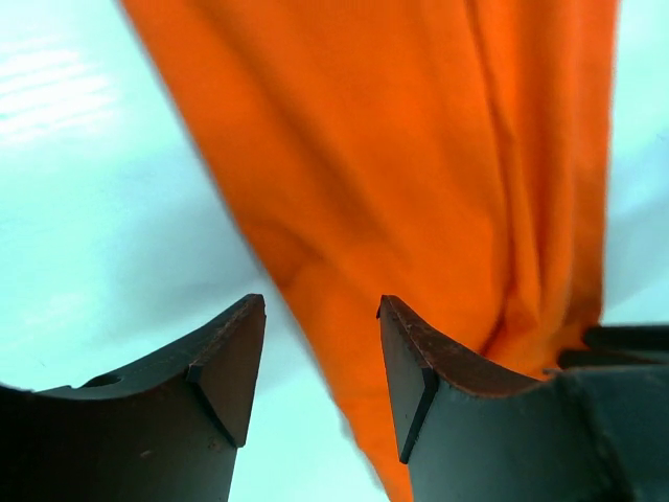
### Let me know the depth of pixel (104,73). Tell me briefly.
5 in or so.

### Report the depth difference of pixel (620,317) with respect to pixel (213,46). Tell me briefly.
Roughly 6 in farther from the camera.

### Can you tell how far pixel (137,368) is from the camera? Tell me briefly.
Maybe 3 in.

